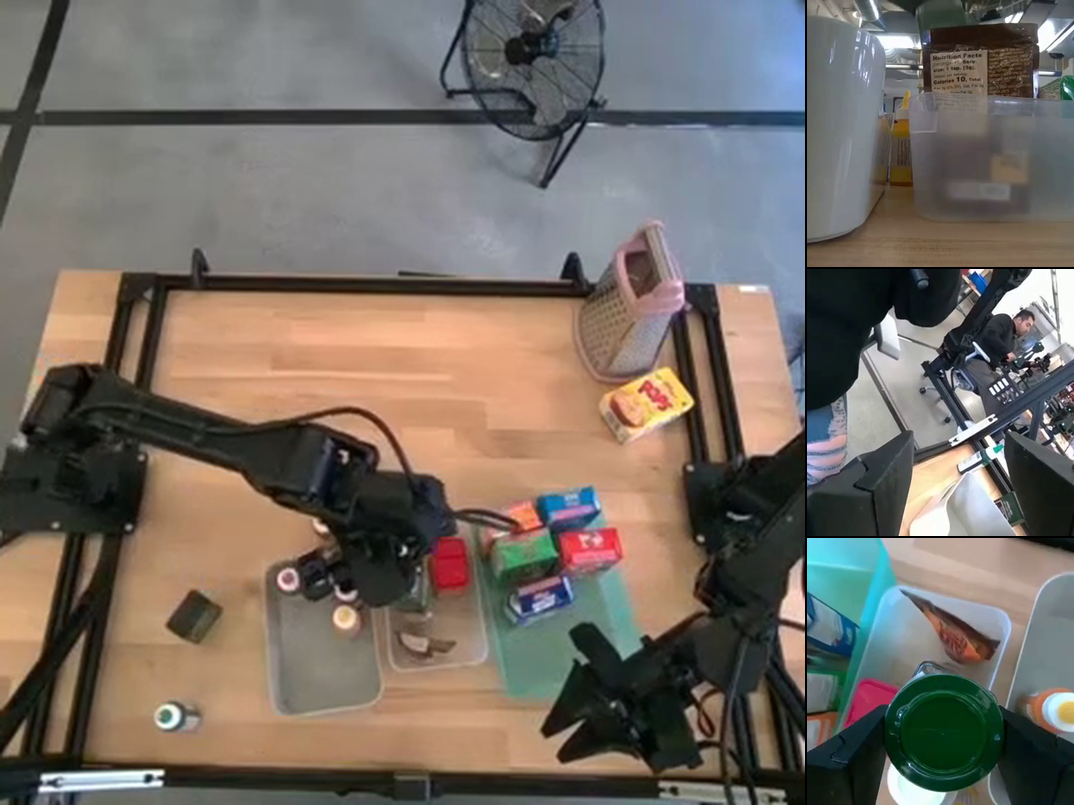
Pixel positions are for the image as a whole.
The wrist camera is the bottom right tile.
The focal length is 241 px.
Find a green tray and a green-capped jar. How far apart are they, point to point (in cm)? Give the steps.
Green tray: at (825, 575), depth ≈ 33.9 cm
Green-capped jar: at (944, 726), depth ≈ 8.6 cm
Offset across the image ≈ 21.1 cm
Depth offset = 33.9 − 8.6 = 25.3 cm
Distance = √(offset across the image² + depth offset²) = √(21.1² + 25.3²) = 32.9 cm
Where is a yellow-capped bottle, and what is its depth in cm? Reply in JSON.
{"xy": [1058, 708], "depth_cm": 16.1}
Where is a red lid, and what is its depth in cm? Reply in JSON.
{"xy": [874, 698], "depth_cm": 21.3}
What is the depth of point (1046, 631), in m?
0.257
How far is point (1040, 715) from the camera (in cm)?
17.9
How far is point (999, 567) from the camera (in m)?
0.282
